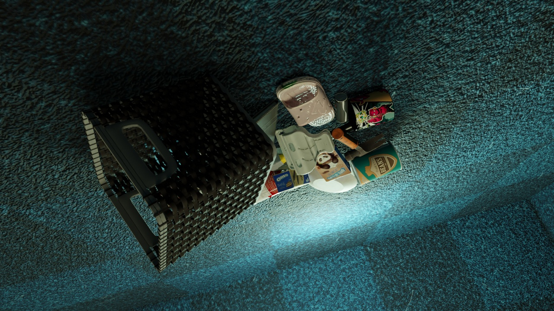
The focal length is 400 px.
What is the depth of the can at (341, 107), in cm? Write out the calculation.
Edge pixels: (340, 92), (342, 123)
Real size across the view ≈ 7.7 cm
Size in the image = √((342 - 340)² + (123 - 92)²) = 31 px
Distance from the camera = focal length × real size / size in the image = 400 × 7.7 / 31 = 99.4 cm
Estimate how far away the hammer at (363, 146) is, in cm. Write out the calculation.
Edge pixels: (334, 138), (385, 139)
Real size across the view ≈ 14.6 cm
Size in the image = √((385 - 334)² + (139 - 138)²) = 51 px
Distance from the camera = focal length × real size / size in the image = 400 × 14.6 / 51 = 114.5 cm
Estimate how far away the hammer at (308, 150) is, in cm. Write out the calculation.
Edge pixels: (282, 153), (331, 135)
Real size across the view ≈ 14.8 cm
Size in the image = √((331 - 282)² + (153 - 135)²) = 52 px
Distance from the camera = focal length × real size / size in the image = 400 × 14.8 / 52 = 113.8 cm
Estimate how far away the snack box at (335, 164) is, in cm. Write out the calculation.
Edge pixels: (322, 177), (345, 158)
Real size across the view ≈ 8.9 cm
Size in the image = √((345 - 322)² + (177 - 158)²) = 30 px
Distance from the camera = focal length × real size / size in the image = 400 × 8.9 / 30 = 118.7 cm
